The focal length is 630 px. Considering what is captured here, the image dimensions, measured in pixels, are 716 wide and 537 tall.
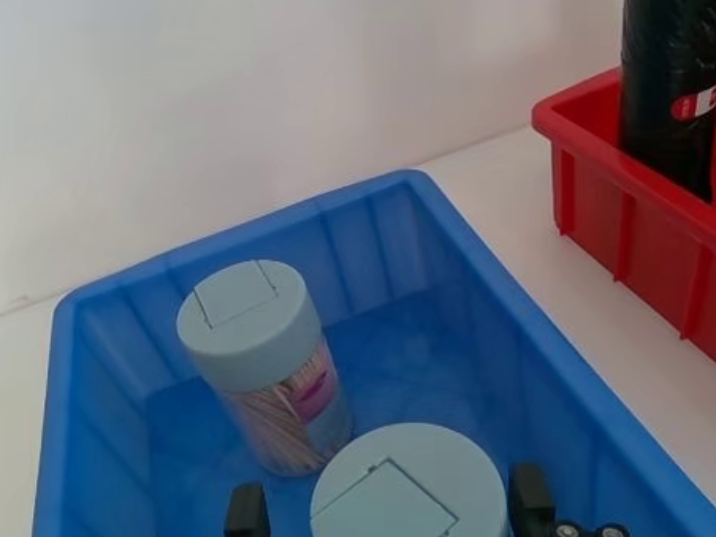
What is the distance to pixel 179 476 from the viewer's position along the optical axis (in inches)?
10.20

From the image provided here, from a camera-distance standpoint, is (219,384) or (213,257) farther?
(213,257)

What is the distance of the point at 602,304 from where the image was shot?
0.295 m

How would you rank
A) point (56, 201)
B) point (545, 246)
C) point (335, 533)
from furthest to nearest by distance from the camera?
point (56, 201) → point (545, 246) → point (335, 533)

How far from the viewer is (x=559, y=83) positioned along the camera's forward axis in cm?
42.5

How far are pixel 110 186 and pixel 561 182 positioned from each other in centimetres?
25.1

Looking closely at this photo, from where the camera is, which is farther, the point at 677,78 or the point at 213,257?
the point at 213,257

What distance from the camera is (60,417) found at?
0.653 ft

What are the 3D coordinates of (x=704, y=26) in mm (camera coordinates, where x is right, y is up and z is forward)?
(123, 86, 222)

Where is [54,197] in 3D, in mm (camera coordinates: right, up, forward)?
(-174, 41, 358)

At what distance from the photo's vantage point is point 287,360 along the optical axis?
202 mm

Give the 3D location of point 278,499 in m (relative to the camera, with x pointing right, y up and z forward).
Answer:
(-0.031, -0.091, 0.241)

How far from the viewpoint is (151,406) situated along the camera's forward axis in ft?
0.959

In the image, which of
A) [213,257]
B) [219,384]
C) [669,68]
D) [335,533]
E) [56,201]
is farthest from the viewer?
[56,201]

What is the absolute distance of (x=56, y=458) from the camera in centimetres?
18.5

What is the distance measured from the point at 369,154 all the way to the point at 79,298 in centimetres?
21.3

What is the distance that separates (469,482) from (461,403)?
0.346 ft

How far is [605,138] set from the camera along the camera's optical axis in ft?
1.073

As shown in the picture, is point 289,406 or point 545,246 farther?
point 545,246

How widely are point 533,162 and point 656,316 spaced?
147 millimetres

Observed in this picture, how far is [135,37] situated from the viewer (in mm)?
326

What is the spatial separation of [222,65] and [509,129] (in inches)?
7.78
